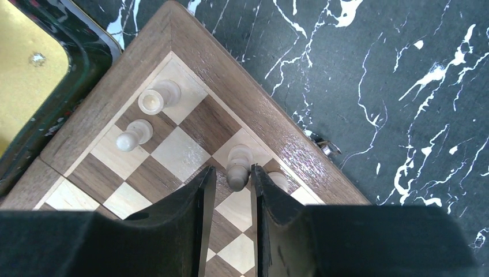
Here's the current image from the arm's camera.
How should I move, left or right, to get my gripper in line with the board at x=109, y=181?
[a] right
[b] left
b

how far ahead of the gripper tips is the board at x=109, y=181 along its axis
1.2cm

